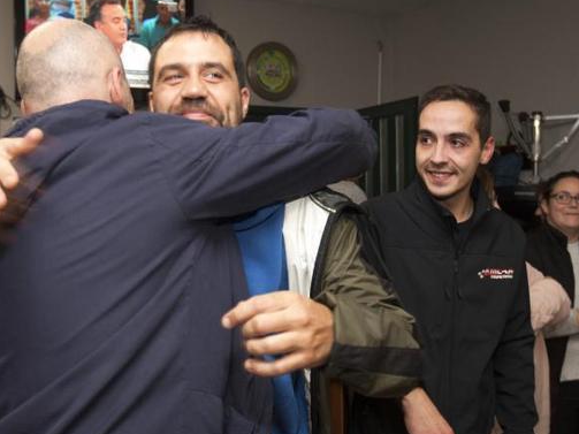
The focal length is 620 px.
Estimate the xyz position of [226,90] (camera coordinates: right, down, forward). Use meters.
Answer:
(-0.16, -0.31, 1.49)

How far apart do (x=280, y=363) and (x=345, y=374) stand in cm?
19

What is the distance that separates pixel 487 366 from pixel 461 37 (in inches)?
174

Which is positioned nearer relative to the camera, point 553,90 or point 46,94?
point 46,94

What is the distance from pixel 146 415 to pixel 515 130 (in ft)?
14.6

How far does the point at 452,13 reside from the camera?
555cm

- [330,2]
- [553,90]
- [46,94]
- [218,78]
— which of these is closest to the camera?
[46,94]

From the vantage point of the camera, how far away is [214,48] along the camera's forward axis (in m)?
1.49

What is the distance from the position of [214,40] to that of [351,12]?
489 centimetres

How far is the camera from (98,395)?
820 mm

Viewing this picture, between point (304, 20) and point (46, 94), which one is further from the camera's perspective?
point (304, 20)

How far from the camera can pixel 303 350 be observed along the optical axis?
2.63ft

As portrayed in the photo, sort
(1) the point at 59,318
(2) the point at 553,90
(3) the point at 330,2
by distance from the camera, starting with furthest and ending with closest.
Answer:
(3) the point at 330,2 > (2) the point at 553,90 > (1) the point at 59,318

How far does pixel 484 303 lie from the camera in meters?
1.65

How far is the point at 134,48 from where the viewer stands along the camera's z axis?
477cm

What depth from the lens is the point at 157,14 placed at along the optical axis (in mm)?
4865

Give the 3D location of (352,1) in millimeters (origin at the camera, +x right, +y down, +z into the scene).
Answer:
(586, -2007, 5717)

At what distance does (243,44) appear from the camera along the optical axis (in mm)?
5459

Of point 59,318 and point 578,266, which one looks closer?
point 59,318

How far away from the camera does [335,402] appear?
55.7 inches

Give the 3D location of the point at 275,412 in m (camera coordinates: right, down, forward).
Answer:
(-0.03, 0.35, 1.11)

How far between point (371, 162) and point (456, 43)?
194 inches

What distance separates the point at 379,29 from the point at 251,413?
5803mm
